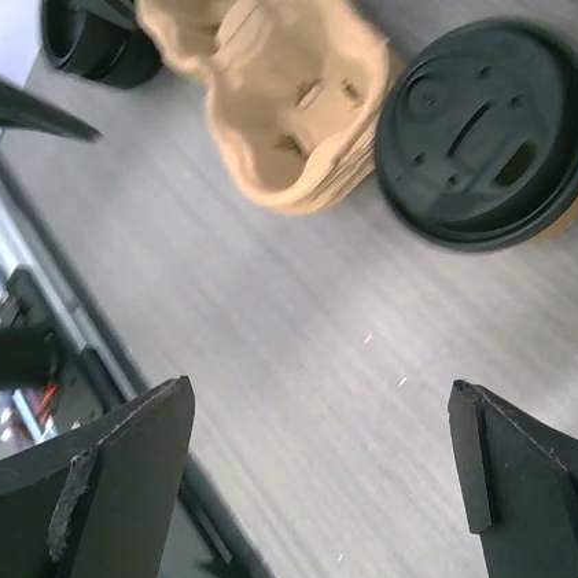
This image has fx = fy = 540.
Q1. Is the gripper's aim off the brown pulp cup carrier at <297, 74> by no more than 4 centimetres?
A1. yes

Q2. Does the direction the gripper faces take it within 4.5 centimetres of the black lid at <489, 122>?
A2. no

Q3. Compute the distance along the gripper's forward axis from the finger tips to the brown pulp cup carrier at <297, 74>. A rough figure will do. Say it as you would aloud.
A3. twenty-four centimetres

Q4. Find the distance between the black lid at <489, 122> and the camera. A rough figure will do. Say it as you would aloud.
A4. nineteen centimetres

